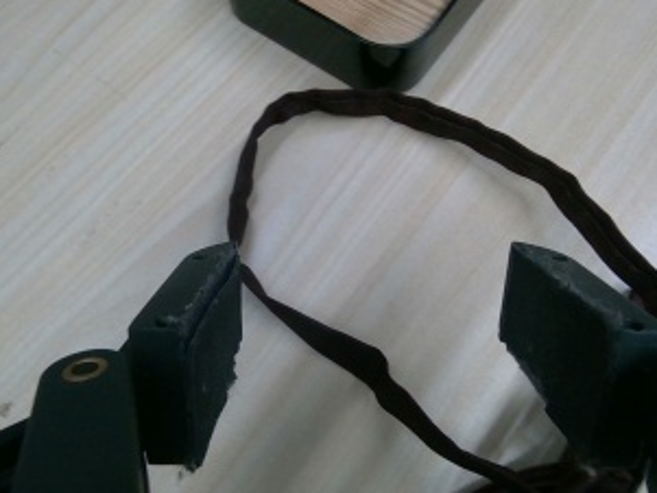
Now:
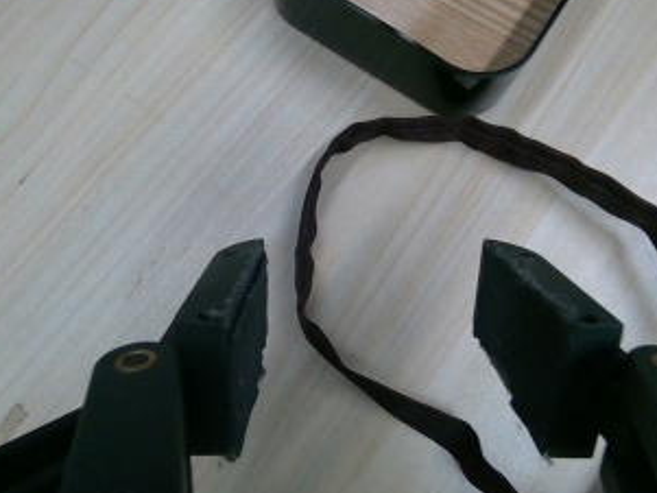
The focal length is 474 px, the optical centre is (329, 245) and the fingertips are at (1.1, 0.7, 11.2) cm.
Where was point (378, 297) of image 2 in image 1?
[307, 245]
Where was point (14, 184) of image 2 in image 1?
out of view
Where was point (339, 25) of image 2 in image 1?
[285, 20]
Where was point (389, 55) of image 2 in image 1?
[326, 44]
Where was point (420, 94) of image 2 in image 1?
[349, 76]
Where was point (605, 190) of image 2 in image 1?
[508, 151]
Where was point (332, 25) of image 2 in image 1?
[279, 20]
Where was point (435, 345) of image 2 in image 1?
[356, 288]
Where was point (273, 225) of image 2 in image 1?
[216, 183]
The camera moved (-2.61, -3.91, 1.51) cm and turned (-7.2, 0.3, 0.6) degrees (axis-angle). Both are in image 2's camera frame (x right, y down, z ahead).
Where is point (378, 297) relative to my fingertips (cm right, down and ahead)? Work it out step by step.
Same point in image 1: (307, 245)
Lens distortion: small
With the camera's turn undone = (307, 245) rotated by (7.2, -0.3, -0.6) degrees = (304, 185)
Shift in y = 185 - 297 = -112 px
Pixels from centre = 185 - 245 = -60 px
Depth = (focal length × move down - pixels from centre × move ahead) / shift = (474 × (-3.91) - (-60) × 1.51) / (-112) = (-1853.34 - (-90.6)) / (-112) = -1762.74 / (-112) = 15.7 cm
Right of the camera = (x - centre x) × depth / focal length = (378 - 329) × 15.7 / 474 = 1.6 cm
Down from the camera = (y - centre y) × depth / focal length = (297 - 245) × 15.7 / 474 = 1.7 cm
Offset = (right, down, depth) - fingertips = (1.6, 1.7, 15.7) - (1.1, 0.7, 11.2) = (0.5, 1.0, 4.5) cm
Between the fingers? no
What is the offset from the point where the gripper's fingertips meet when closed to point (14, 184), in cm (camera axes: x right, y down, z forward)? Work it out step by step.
Same point in image 1: out of view, so can't triangulate
Depth ≈ 16.9 cm
Right of the camera ≈ -11.4 cm
Down from the camera ≈ -2.2 cm
Offset = (right, down, depth) - fingertips = (-11.4, -2.2, 16.9) - (1.1, 0.7, 11.2) = (-12.5, -2.9, 5.7) cm
Between the fingers? no
